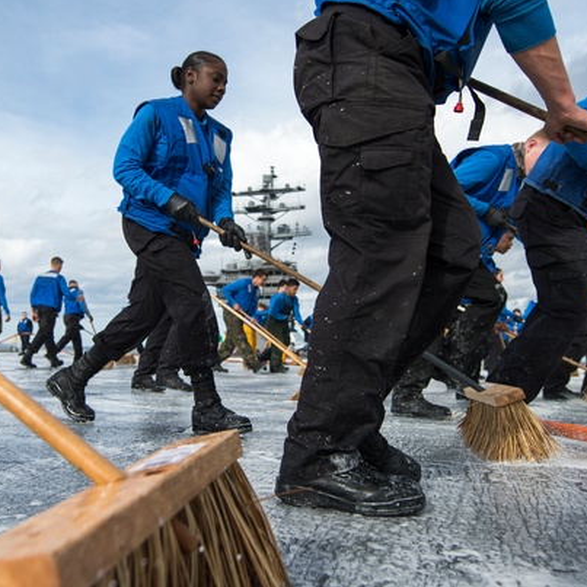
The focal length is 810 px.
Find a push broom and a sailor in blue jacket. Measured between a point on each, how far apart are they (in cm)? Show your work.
Push broom: at (485, 404), depth ≈ 238.1 cm
Sailor in blue jacket: at (171, 238), depth ≈ 315.2 cm
Difference in the image plane ≈ 112.0 cm
Depth difference = 315.2 - 238.1 = 77.1 cm
Straight-line distance = sqrt(difference in the image plane^2 + depth difference^2) = sqrt(112.0^2 + 77.1^2) = 136.0 cm
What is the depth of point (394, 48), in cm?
172.8
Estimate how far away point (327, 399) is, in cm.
170.5
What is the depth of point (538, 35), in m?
1.74
